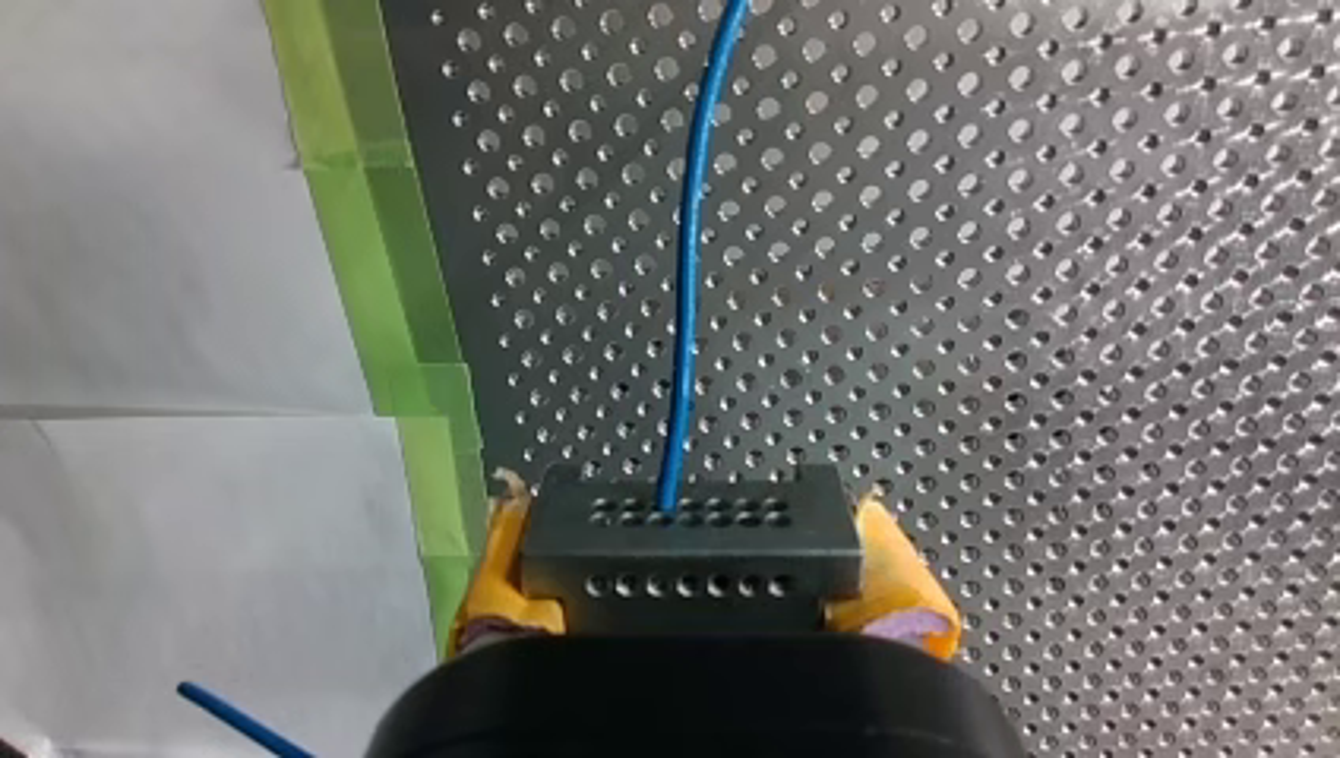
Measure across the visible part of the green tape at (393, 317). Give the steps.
Actual span ≈ 4.7 cm
Edges: (353, 328), (445, 305)
Span in the image = √((445 − 353)² + (328 − 305)²) = 95 px
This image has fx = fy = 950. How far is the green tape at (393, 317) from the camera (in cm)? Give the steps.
Distance from the camera = focal length × actual span / span in the image = 950 × 4.7 / 95 = 47.0 cm
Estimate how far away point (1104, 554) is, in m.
0.465
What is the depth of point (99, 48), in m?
0.411
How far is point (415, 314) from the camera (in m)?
0.445
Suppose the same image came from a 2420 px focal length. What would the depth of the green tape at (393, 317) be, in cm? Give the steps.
Distance from the camera = focal length × actual span / span in the image = 2420 × 4.7 / 95 = 119.7 cm
